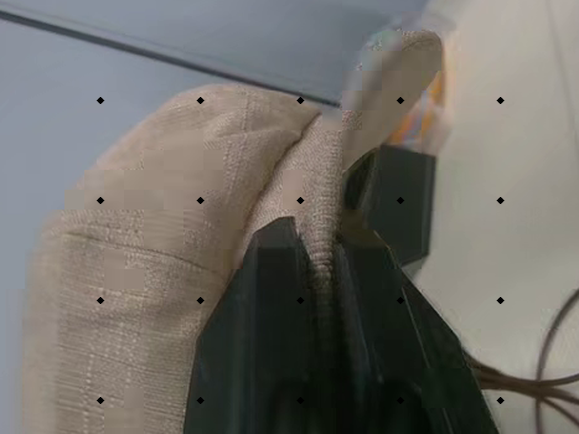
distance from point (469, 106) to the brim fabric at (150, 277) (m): 0.561
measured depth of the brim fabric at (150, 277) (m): 0.097
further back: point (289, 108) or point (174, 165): point (289, 108)
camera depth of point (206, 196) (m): 0.116
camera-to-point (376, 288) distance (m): 0.071
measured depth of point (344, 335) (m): 0.072
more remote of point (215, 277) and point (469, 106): point (469, 106)
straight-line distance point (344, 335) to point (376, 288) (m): 0.008
